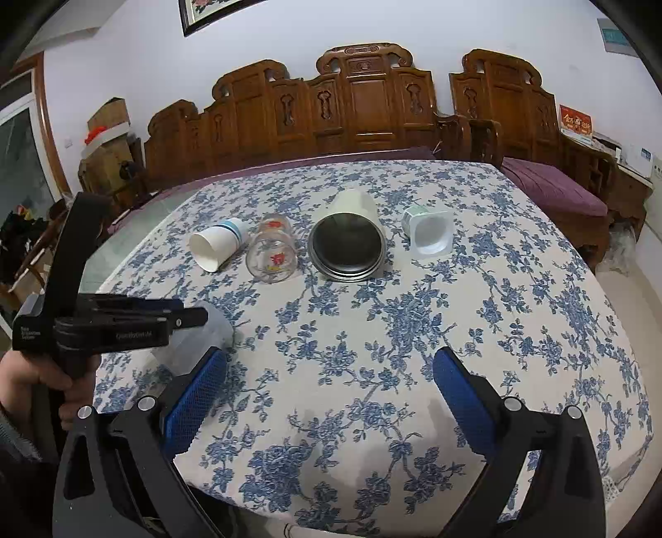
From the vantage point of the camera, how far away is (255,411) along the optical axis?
202mm

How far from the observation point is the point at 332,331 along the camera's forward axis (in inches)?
10.27

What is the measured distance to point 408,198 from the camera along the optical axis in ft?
1.555

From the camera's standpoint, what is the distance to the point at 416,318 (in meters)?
0.255

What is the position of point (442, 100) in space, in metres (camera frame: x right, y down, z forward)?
(0.621, -0.978, 1.044)

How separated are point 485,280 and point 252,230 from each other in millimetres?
402

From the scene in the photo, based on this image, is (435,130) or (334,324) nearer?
(334,324)

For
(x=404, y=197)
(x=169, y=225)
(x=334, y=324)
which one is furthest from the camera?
(x=169, y=225)

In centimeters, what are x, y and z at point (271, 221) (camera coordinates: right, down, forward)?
(-8.2, -8.2, 35.1)

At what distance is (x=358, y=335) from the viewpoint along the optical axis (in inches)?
9.95

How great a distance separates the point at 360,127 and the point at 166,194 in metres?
1.337

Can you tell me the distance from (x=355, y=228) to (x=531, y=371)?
26.1 centimetres

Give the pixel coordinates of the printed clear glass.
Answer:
(273, 257)

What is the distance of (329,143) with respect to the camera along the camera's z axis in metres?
1.263

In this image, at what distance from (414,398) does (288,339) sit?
0.462 feet

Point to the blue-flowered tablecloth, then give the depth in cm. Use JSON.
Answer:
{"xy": [414, 331], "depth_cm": 24.3}

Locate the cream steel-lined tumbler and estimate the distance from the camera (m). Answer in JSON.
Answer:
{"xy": [347, 243], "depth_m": 0.319}

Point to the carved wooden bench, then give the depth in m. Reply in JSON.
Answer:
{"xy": [363, 107], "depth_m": 1.132}

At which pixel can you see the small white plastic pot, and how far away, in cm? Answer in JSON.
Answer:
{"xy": [430, 234], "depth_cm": 31.2}

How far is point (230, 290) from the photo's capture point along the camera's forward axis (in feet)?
1.111

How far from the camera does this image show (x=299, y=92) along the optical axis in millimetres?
1151

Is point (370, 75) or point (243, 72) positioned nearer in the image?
point (370, 75)
